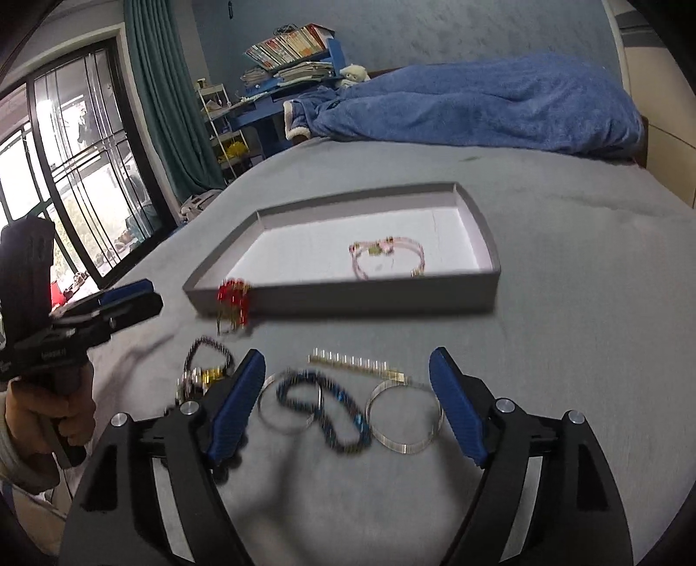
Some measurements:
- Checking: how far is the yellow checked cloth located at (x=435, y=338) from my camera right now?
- No yellow checked cloth visible
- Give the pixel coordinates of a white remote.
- White remote not found
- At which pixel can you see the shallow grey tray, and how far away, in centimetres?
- (x=391, y=298), 19.3 cm
